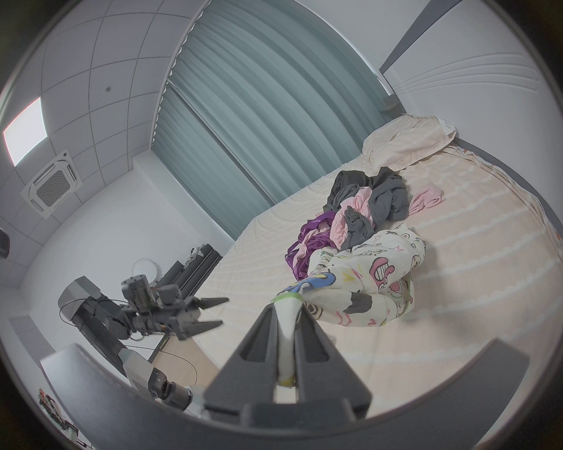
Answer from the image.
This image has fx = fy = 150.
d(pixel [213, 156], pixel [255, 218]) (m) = 1.10
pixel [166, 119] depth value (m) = 1.80
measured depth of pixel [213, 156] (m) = 1.95
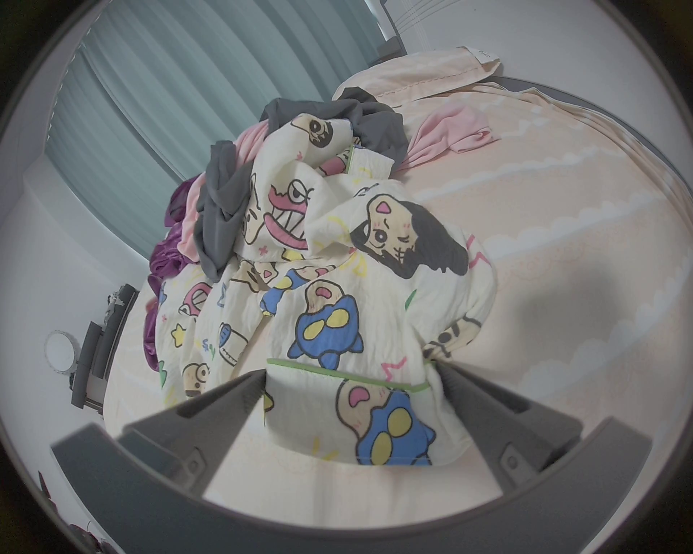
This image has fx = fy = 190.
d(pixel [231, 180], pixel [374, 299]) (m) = 0.14
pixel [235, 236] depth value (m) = 0.14
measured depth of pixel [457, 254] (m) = 0.08
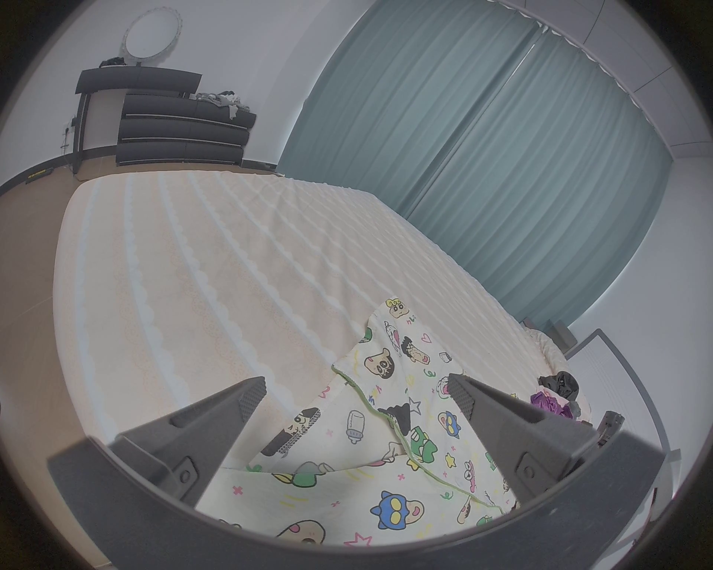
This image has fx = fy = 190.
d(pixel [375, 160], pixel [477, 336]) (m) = 1.52
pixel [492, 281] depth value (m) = 1.32
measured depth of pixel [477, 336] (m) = 0.51
